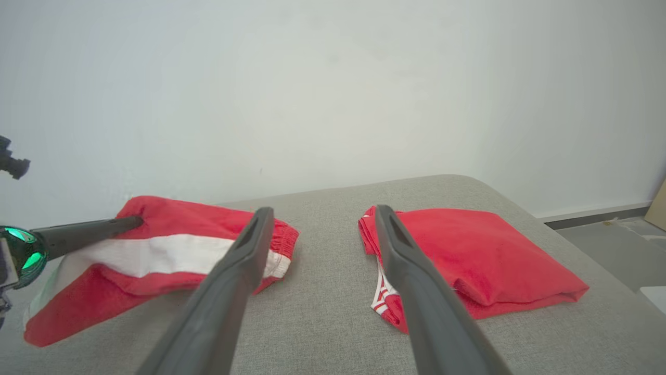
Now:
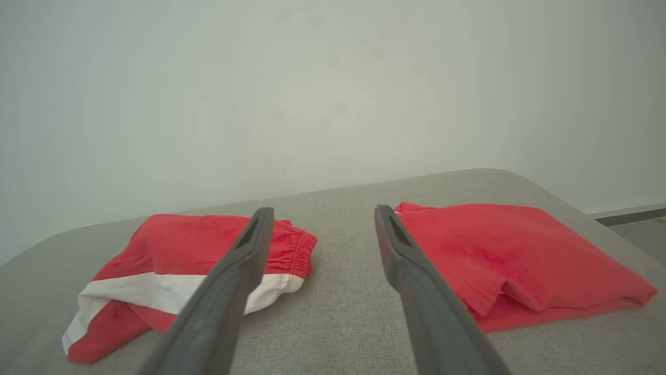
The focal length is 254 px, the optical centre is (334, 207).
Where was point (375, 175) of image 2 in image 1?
[350, 178]
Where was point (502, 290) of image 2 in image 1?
[455, 287]
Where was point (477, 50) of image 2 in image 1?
[446, 63]
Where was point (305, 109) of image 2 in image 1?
[281, 112]
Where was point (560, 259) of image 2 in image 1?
[507, 259]
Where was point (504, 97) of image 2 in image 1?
[469, 108]
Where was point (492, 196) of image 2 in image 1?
[455, 201]
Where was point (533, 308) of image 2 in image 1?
[482, 302]
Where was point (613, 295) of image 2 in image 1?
[551, 291]
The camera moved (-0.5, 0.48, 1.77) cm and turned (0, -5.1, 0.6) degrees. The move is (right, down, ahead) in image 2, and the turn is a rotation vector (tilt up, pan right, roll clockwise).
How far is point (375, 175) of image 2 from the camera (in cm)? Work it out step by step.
Same point in image 1: (350, 178)
Lens distortion: small
Corrected for the turn = (350, 178) rotated by (0, 5.1, -0.6) degrees = (373, 177)
Shift in x = 373 - 375 = -2 px, too small to triangulate
Estimated depth ≈ 67.6 cm
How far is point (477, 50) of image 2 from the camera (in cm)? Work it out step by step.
Same point in image 1: (446, 63)
Lens distortion: small
Corrected for the turn = (446, 63) rotated by (0, 5.1, -0.6) degrees = (473, 55)
Shift in y = 55 - 50 = 5 px, too small to triangulate
Estimated depth ≈ 54.1 cm
